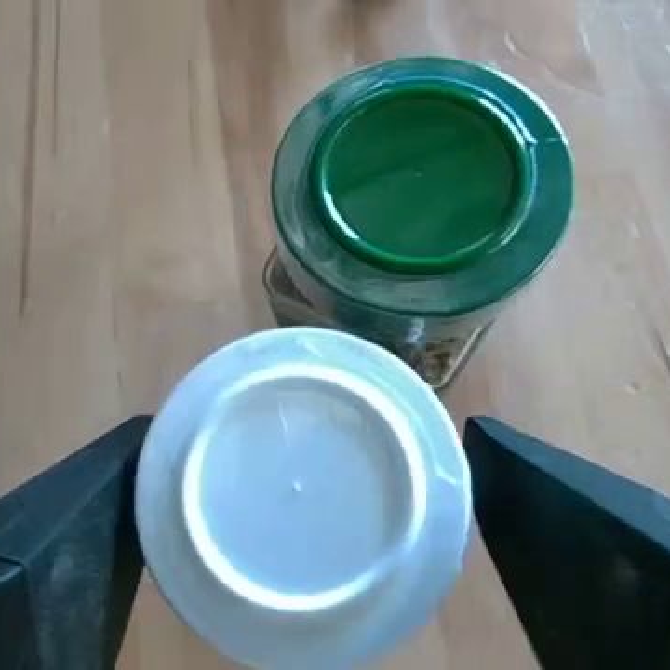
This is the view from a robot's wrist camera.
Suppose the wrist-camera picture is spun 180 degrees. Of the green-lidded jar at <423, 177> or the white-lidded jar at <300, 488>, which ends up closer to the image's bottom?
the green-lidded jar
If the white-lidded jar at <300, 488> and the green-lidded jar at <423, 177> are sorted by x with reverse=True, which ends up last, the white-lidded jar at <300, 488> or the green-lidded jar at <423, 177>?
the white-lidded jar
